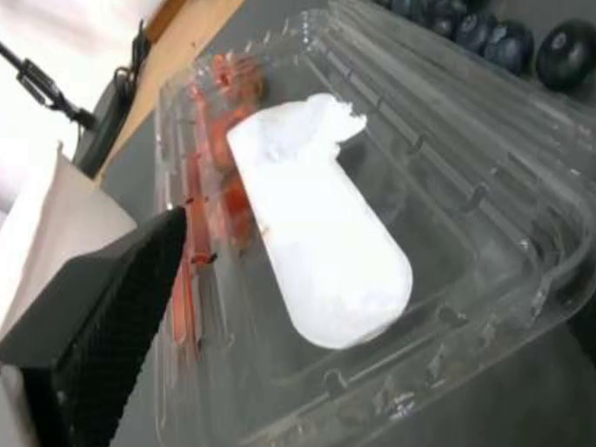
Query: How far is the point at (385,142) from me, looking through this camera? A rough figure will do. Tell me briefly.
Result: The depth of the point at (385,142) is 8 in.
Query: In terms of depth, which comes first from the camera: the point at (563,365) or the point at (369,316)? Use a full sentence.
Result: Depth-wise, of the point at (563,365) and the point at (369,316), the nearer is the point at (563,365).
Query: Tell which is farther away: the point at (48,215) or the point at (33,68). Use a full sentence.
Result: Checking the point at (48,215) against the point at (33,68), the farther from the camera turns out to be the point at (33,68).
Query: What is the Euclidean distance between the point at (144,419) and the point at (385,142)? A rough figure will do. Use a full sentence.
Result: From the point at (144,419) to the point at (385,142) it is 8 in.
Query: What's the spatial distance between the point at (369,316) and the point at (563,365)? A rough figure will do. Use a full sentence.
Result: A string stretched from the point at (369,316) to the point at (563,365) would measure 3 in.
